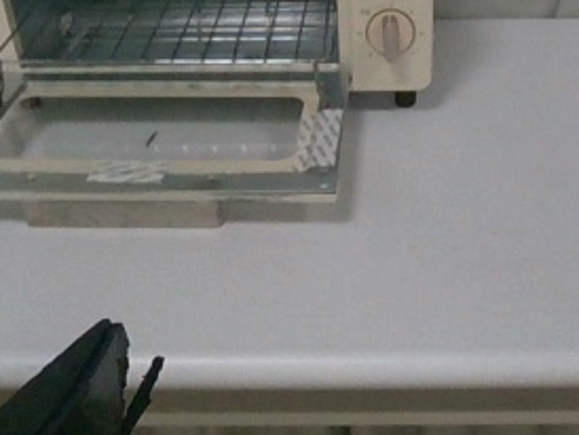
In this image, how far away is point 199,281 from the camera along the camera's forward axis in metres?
0.522

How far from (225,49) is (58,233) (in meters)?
0.216

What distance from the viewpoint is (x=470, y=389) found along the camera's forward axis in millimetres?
453

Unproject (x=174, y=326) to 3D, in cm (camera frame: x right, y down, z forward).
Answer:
(-6.4, 6.0, 48.8)

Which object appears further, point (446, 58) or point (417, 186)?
point (446, 58)

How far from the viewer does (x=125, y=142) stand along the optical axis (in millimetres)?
636

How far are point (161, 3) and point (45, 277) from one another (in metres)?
0.334

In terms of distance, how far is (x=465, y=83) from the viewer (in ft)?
2.370

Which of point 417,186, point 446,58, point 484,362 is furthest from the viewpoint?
point 446,58

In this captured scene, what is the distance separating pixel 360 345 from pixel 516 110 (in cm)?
30.7

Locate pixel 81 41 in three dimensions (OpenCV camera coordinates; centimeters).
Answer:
(-17.5, -15.0, 71.8)

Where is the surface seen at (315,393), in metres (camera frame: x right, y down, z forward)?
(0.015, 0.094, 0.463)

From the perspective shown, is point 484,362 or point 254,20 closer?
point 484,362

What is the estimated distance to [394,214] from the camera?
0.564 m

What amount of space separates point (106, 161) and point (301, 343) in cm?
19.5

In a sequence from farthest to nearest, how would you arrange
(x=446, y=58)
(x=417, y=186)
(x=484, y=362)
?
1. (x=446, y=58)
2. (x=417, y=186)
3. (x=484, y=362)

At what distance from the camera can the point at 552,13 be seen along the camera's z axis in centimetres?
78.5

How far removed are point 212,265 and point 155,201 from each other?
0.060 m

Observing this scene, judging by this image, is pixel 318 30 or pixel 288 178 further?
pixel 318 30

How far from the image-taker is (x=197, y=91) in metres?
0.641

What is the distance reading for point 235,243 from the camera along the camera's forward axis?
548 millimetres

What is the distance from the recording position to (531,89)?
0.708 m

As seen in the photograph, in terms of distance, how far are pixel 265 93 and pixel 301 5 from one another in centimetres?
16.4
